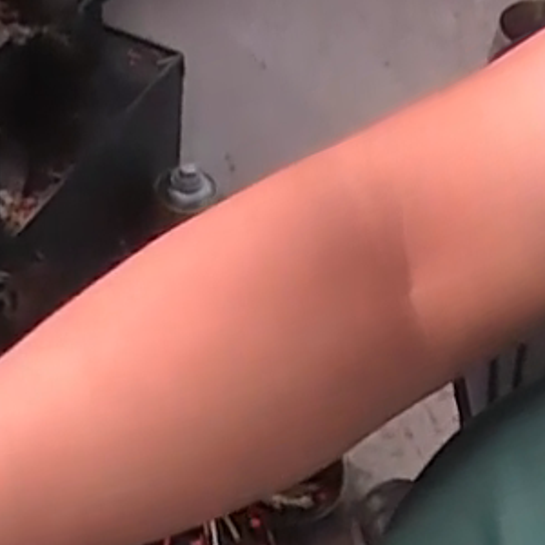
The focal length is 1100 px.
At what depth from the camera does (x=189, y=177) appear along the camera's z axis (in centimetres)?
100.8

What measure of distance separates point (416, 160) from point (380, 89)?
3.811 feet

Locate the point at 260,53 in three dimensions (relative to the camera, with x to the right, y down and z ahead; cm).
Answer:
(-1.5, -27.6, 137.9)

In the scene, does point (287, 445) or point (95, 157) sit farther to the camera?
point (95, 157)

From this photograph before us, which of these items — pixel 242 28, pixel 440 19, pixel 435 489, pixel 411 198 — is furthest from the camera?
pixel 440 19

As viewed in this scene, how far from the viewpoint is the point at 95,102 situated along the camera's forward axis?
2.959 feet

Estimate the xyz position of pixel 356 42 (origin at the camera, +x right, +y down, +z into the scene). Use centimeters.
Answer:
(11.3, -30.7, 146.8)

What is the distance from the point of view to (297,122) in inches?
56.31

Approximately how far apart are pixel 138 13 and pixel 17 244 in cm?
45.4

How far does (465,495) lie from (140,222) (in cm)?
61.6

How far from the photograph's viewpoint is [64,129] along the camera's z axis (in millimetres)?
884

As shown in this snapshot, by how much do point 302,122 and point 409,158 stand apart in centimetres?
107.6

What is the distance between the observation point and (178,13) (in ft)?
4.151

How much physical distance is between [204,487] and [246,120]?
3.348 feet

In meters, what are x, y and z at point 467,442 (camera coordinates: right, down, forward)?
(0.078, 0.068, 0.444)

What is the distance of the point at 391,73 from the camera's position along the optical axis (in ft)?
4.979

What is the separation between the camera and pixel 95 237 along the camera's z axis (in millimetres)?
913

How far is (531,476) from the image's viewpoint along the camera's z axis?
0.382 m

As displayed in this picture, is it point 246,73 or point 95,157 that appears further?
point 246,73

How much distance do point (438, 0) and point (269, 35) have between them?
34.0cm

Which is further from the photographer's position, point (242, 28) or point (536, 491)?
point (242, 28)

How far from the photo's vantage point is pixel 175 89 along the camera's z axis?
997 mm

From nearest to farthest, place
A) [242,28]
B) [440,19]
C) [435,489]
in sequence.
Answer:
[435,489], [242,28], [440,19]
